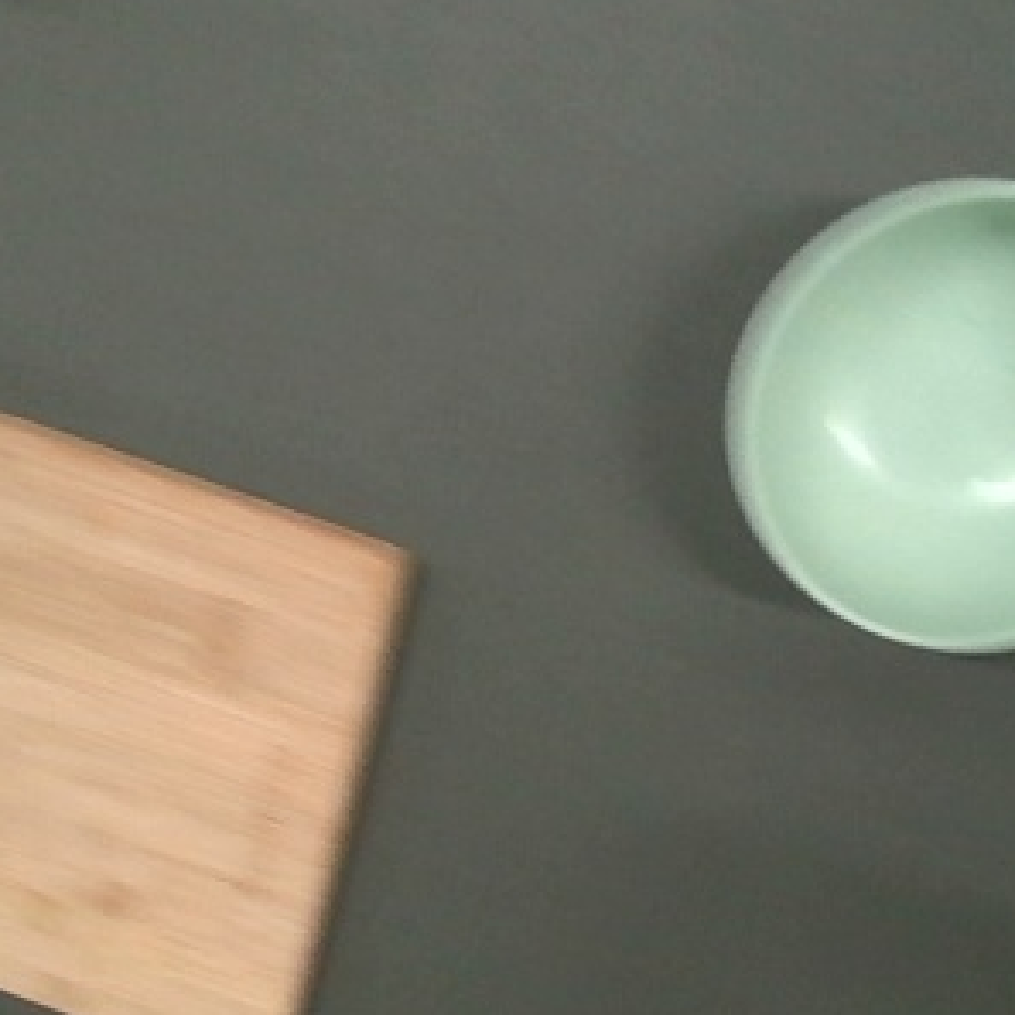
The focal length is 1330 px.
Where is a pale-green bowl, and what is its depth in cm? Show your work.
Location: (972, 391)
Endpoints: (977, 182), (977, 651)
Apparent size = 651 - 182 = 469 px
Physical size ~ 13.5 cm
Distance = focal length * physical size / apparent size = 1330 * 13.5 / 469 = 38.3 cm
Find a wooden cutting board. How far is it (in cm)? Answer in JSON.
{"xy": [8, 698], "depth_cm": 51.2}
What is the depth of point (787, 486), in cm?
41.5
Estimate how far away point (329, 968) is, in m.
0.540
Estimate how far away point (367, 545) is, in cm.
47.1
